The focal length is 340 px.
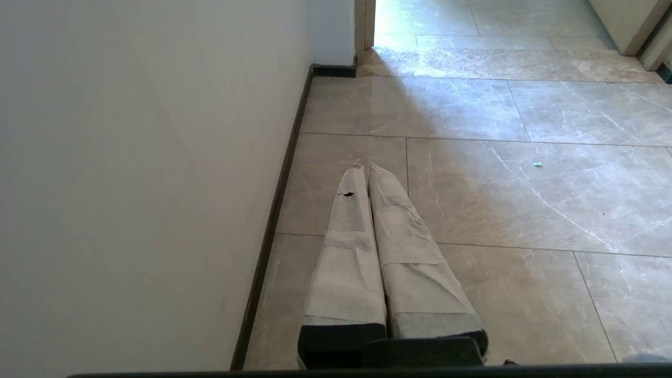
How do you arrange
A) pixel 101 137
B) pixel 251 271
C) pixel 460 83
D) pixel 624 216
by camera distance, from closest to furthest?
pixel 101 137 < pixel 251 271 < pixel 624 216 < pixel 460 83

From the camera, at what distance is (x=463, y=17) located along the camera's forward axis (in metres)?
1.76

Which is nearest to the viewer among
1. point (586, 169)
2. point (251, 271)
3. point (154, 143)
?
point (154, 143)

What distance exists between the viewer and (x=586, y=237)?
2.903 ft

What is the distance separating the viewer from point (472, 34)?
1.63 meters

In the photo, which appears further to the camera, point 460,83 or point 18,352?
point 460,83

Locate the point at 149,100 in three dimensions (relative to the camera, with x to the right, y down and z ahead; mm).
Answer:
(-217, -110, 398)

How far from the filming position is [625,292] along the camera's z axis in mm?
788

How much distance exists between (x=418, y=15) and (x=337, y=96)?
2.753 feet

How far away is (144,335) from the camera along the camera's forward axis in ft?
1.35

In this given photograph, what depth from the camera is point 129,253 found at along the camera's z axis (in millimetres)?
377

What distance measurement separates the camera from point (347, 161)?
43.29 inches

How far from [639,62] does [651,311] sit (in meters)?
1.18

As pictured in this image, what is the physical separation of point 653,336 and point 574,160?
0.54 m

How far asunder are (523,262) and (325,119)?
775 millimetres

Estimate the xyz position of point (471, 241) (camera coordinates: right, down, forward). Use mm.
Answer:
(353, 120, 891)

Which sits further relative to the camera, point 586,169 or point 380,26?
point 380,26

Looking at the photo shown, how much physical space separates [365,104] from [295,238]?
0.63m

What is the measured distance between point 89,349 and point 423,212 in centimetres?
79.7

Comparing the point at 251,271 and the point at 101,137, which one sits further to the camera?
the point at 251,271

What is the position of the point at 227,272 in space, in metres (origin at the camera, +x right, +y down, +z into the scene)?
(-0.207, 0.149, 0.656)

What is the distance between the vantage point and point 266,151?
2.849 feet

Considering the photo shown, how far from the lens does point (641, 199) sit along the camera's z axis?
959mm
